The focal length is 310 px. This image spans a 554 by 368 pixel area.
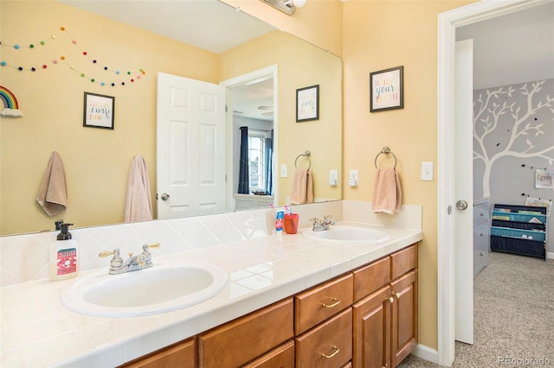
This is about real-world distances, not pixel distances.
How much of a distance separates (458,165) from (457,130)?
23 centimetres

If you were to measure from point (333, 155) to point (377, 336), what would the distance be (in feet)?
4.01

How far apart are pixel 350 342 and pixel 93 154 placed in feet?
4.22

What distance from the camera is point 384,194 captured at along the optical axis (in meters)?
2.03

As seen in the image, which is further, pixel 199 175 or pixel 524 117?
pixel 524 117

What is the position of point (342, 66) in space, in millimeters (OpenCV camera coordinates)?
(488, -883, 2297)

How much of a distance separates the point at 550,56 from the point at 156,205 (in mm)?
4471

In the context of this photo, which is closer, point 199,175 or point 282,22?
point 199,175

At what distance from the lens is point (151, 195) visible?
1293 millimetres

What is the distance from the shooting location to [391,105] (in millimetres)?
2037

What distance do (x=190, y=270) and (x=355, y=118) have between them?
162cm

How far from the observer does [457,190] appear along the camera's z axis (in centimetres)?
207

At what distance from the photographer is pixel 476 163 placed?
4.91 m

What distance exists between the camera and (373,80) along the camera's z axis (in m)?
2.12

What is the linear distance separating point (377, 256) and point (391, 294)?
0.98 feet

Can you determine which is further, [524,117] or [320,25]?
[524,117]

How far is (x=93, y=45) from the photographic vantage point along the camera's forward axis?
3.64 ft

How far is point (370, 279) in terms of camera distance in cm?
146

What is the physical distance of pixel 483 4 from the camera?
5.57 ft

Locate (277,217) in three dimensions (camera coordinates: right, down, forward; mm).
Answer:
(3, 193, 1776)

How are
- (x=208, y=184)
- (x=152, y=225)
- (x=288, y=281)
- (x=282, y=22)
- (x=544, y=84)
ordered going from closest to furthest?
(x=288, y=281) → (x=152, y=225) → (x=208, y=184) → (x=282, y=22) → (x=544, y=84)

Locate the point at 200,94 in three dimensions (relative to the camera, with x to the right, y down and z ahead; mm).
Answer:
(-370, -432, 1483)

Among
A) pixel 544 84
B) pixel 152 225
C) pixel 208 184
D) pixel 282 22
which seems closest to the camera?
pixel 152 225
